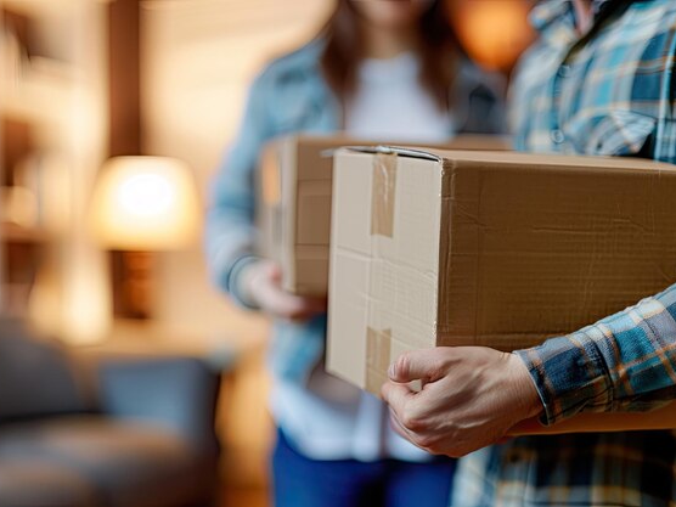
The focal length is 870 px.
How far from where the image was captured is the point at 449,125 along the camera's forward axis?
4.82 feet

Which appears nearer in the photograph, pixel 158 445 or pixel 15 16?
pixel 158 445

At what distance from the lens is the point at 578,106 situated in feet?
3.32

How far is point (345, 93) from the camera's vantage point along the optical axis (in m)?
1.46

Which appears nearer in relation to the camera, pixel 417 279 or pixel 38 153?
pixel 417 279

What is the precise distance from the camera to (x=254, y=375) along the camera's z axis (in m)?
3.43

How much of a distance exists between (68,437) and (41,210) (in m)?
1.08

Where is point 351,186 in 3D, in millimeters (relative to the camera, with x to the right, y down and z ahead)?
(15, -73, 954)

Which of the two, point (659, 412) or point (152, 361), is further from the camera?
point (152, 361)

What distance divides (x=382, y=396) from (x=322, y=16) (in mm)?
2716

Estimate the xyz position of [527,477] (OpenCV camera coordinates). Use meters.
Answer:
(0.21, 0.25, 0.97)

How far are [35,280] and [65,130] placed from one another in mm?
593

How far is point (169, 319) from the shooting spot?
3616 millimetres

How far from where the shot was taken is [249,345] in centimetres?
337

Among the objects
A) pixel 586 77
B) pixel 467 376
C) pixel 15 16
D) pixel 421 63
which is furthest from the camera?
pixel 15 16

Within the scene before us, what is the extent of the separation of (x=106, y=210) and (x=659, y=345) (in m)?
2.61

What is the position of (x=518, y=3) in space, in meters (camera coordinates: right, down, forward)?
(0.62, -0.86, 3.01)

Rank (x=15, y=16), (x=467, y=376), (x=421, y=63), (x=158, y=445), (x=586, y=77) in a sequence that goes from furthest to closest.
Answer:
(x=15, y=16)
(x=158, y=445)
(x=421, y=63)
(x=586, y=77)
(x=467, y=376)

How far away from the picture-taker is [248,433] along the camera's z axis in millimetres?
3448

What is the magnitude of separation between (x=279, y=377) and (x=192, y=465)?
1.39 meters

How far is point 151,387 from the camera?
280 centimetres

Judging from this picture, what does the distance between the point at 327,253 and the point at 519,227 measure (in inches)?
16.0

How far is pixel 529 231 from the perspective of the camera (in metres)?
0.80
